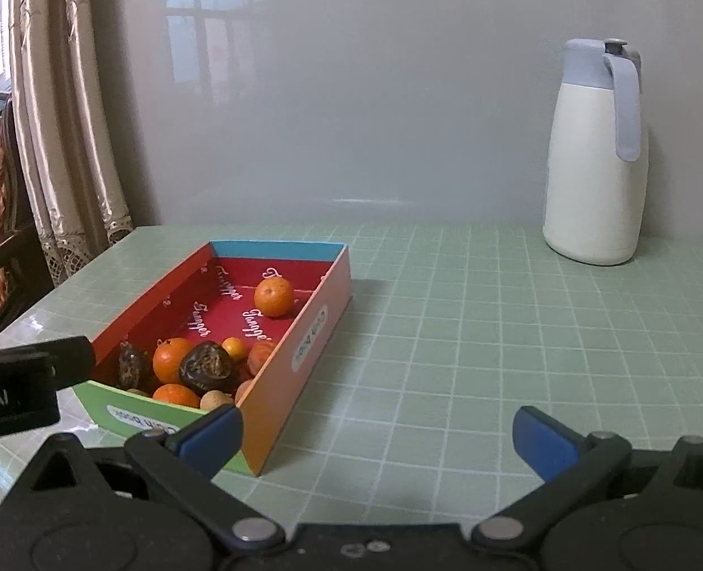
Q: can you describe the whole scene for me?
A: an open, colourful cardboard box holding orange fruits and some dark and brown roundish items sits on a table with a pale green grid-patterned cover. a white jug with a handle stands at the back right against a shiny grey wall, and a shiny beige curtain hangs on the left. the dark jaws of a gripper with blue pads show at the bottom.
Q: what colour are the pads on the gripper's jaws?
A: dark blue
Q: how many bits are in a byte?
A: eight
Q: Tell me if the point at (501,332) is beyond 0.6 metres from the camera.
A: No
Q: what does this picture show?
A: a gripper facing a tiled-look table with an open box of fruit and other round items on the left and an insulated-looking jug at the back right.
